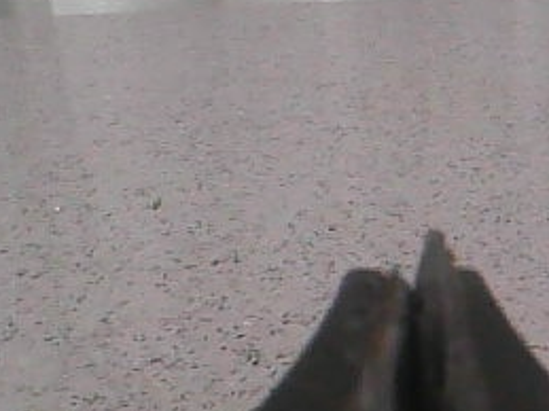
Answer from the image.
distance camera point column 39, row 369
(in inches)
Answer:
The depth is 12.3 inches.
what depth is point column 401, row 270 at
(in inches)
Answer:
I'd estimate 13.4 inches.
What depth does the camera see point column 13, row 170 at? (in inches)
Answer:
The depth is 18.0 inches.
Tell which is farther away: point column 30, row 3 or point column 446, row 289.
Answer:
I'd go with point column 30, row 3.
